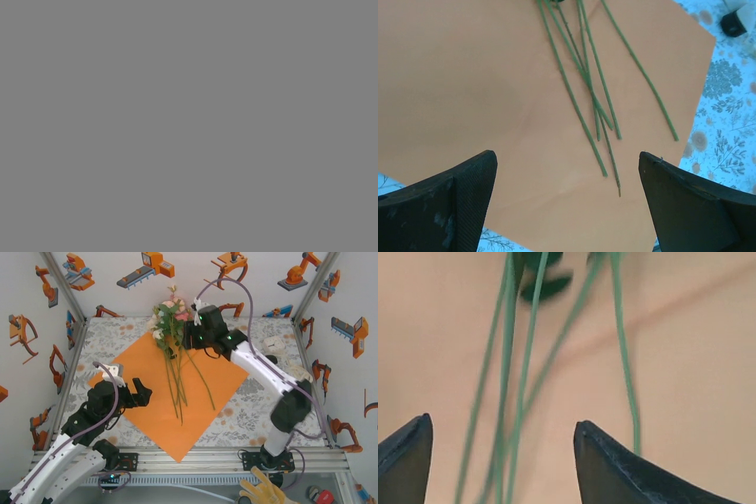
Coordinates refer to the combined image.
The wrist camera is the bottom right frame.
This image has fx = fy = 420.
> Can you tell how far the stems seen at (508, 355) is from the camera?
39.4 cm.
